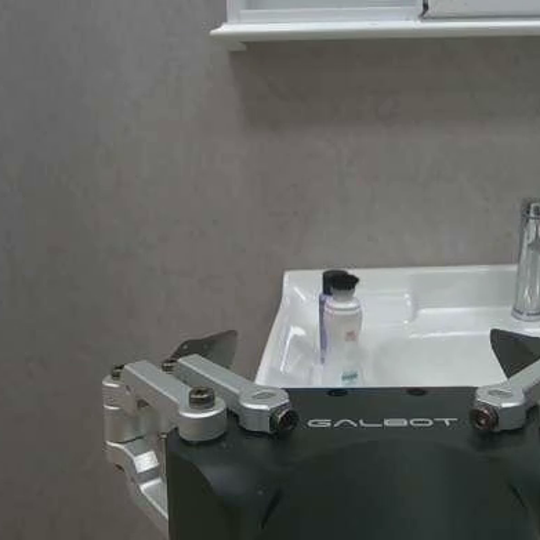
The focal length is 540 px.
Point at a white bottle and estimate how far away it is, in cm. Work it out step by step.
Pixel: (341, 318)
Edges: (325, 330), (361, 330)
Size in the image = 361 - 325 = 36 px
Actual size ~ 3.9 cm
Depth = focal length * actual size / size in the image = 540 * 3.9 / 36 = 58.5 cm
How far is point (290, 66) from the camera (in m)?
0.869
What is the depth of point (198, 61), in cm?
86.8
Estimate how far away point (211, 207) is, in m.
0.904
